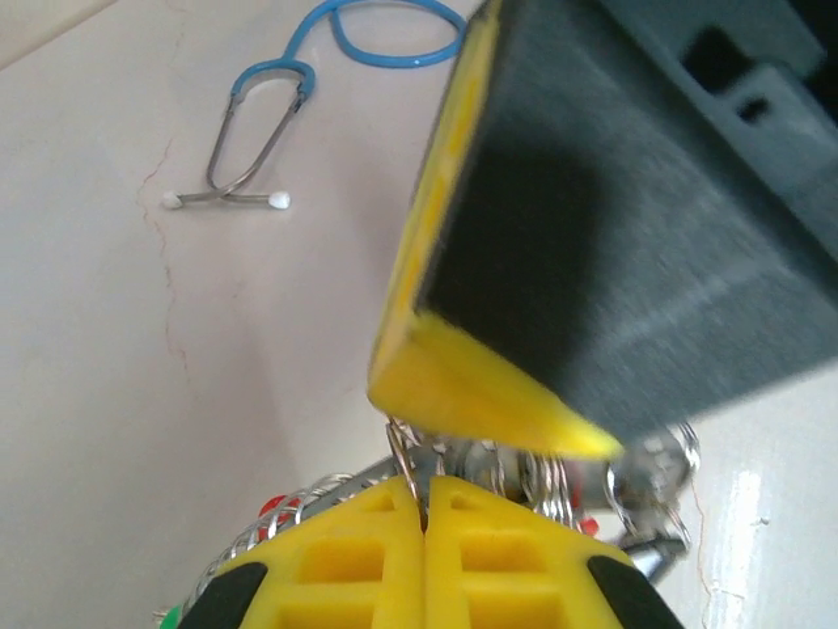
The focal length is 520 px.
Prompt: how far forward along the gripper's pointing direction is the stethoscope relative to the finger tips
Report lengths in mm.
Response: 281 mm.

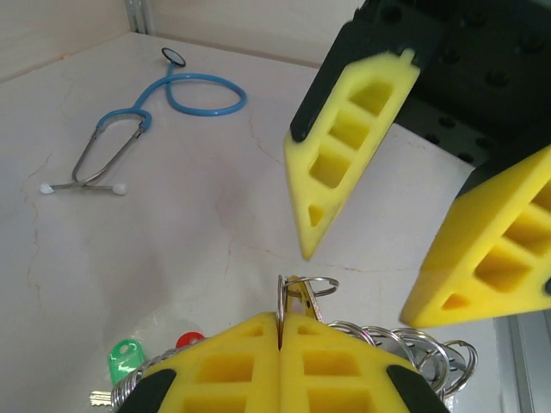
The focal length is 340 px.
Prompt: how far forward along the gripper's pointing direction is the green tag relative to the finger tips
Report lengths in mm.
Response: 80 mm.

